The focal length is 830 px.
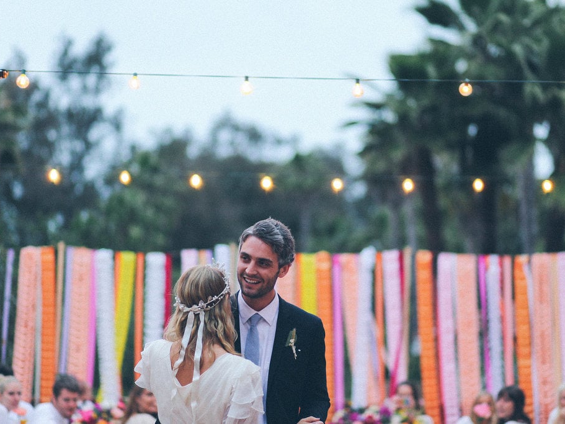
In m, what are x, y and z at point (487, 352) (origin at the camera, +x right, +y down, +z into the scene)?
(2.33, 1.60, 9.44)

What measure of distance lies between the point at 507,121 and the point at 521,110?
0.31m

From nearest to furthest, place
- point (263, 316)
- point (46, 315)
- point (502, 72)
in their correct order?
point (263, 316) < point (46, 315) < point (502, 72)

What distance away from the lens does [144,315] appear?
953cm

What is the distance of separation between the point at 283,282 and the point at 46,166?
23.8m

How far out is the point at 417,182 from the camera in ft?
54.2

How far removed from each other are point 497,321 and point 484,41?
6880 mm

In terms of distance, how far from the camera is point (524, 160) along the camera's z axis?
13.6 meters

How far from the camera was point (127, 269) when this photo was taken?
31.0 feet

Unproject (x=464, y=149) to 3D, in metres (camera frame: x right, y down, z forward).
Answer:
(3.35, -1.14, 15.22)

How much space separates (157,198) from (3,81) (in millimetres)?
7378

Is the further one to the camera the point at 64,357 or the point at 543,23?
the point at 543,23

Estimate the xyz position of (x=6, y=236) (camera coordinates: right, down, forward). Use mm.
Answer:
(-3947, 355, 11891)

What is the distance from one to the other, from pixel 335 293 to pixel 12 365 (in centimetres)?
368

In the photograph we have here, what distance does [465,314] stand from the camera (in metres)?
9.34

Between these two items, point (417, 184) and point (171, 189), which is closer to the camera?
point (417, 184)

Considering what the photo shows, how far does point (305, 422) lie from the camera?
323 cm

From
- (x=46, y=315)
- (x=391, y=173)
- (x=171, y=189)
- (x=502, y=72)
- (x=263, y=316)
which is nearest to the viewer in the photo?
(x=263, y=316)

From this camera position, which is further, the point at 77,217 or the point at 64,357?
the point at 77,217

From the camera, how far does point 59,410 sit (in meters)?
7.14

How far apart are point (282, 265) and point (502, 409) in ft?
17.8

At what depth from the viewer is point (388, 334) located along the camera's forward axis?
9.59m

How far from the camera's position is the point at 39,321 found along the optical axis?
911cm
